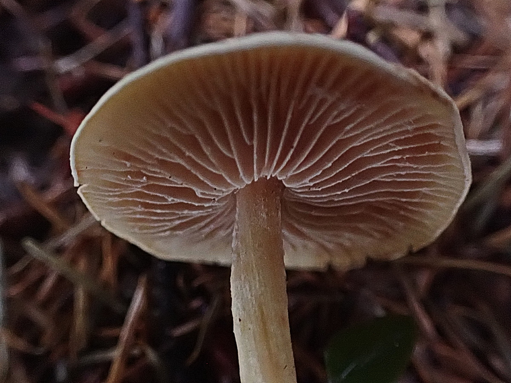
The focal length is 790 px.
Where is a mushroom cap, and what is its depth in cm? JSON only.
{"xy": [279, 130], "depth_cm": 7.8}
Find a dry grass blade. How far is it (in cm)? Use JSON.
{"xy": [72, 275], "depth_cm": 10.1}
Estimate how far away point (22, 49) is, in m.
0.123
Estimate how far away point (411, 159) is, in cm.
8.2
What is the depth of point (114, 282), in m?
0.106
